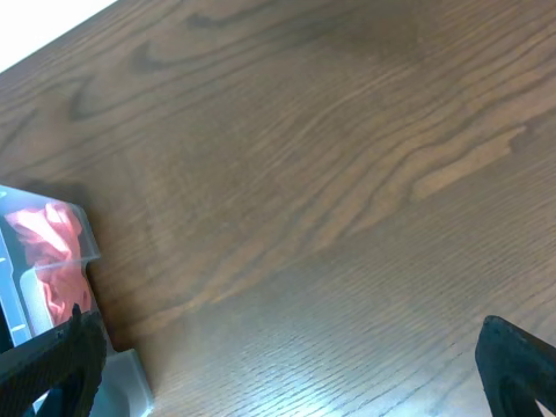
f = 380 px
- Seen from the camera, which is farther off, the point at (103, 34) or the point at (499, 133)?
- The point at (103, 34).
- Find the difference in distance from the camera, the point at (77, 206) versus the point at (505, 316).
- About 8.7 centimeters.
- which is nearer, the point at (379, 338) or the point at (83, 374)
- The point at (83, 374).
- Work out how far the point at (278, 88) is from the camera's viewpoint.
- About 38.2 centimeters.
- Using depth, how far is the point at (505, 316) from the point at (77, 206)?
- About 44.2 centimeters.
